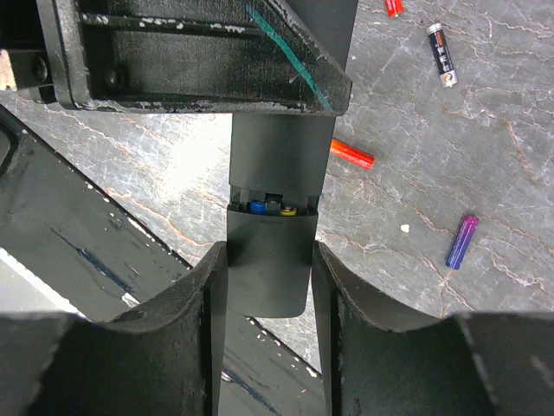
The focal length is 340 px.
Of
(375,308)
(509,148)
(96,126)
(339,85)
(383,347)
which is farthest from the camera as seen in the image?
(96,126)

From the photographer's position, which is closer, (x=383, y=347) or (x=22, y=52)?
(x=383, y=347)

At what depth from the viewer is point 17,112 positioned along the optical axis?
0.296 metres

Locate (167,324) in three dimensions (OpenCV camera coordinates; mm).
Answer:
(-21, 23, 66)

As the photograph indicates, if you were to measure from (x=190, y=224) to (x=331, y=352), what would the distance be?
22.2 cm

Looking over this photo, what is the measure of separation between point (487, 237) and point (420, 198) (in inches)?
2.41

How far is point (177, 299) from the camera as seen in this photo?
0.087 m

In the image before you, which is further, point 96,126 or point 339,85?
point 96,126

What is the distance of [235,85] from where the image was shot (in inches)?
4.26

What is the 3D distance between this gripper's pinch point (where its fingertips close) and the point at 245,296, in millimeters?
25

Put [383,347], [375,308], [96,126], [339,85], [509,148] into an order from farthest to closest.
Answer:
[96,126] → [509,148] → [339,85] → [375,308] → [383,347]

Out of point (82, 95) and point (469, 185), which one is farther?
point (469, 185)

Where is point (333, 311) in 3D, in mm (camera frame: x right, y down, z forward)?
(16, 28, 91)

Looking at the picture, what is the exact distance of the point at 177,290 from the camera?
94 millimetres

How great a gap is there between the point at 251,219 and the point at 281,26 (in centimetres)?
7.1

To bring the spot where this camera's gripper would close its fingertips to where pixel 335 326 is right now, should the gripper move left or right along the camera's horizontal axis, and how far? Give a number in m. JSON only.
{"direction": "right", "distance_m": 0.018}

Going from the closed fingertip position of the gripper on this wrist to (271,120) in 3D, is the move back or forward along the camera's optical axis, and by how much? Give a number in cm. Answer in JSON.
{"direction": "back", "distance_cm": 2.9}

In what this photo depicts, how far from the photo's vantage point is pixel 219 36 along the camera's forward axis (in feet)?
0.334

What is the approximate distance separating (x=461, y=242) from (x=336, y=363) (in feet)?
0.687

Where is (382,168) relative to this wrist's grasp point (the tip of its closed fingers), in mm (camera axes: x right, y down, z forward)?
(85, -49, 112)

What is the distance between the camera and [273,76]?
107mm

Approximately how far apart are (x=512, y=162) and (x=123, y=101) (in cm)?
26.5

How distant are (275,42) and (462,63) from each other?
0.195 meters

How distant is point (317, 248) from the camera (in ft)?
0.445

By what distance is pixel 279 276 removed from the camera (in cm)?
14.8

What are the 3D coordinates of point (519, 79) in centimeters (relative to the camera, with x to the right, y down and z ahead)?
(17.1, -9.0, 23.4)

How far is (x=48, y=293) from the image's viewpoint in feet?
1.090
